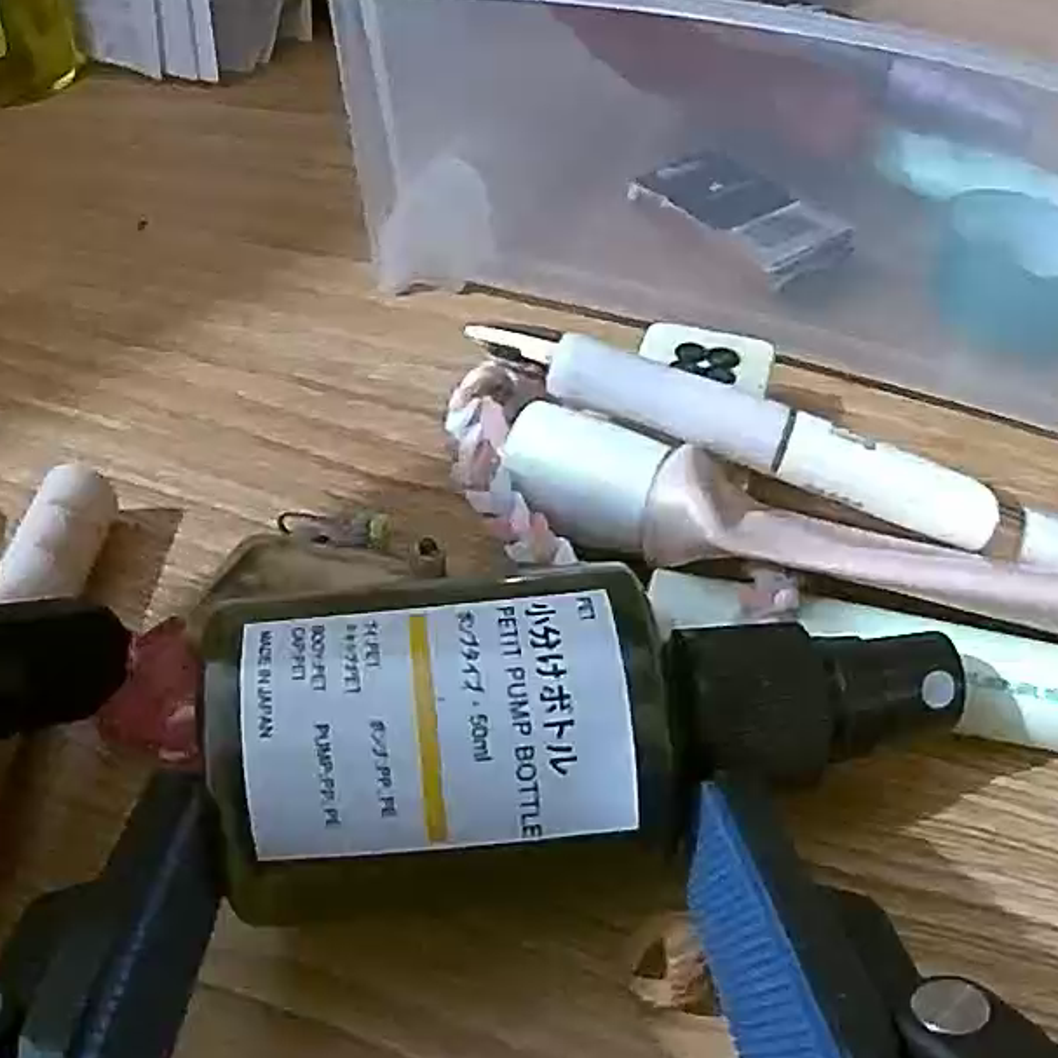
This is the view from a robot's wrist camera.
gripper aperture needed for the dark pump bottle? Round it.
Answer: 3 cm
How far off is the dark pump bottle from whoever took this picture? Round it.
Answer: 11 cm
